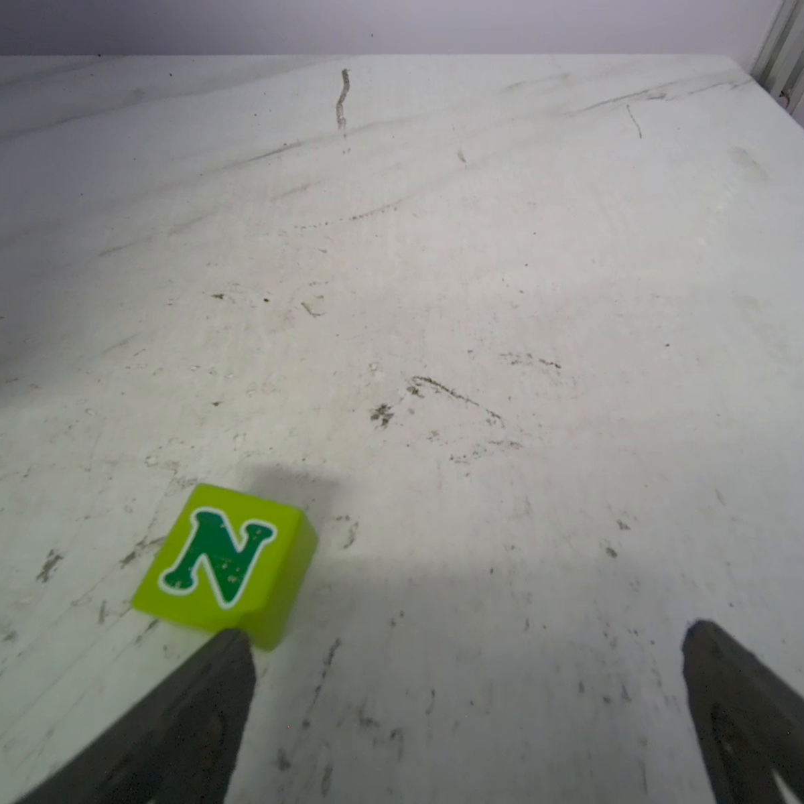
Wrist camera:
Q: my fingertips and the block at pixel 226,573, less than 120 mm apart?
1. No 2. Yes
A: 2
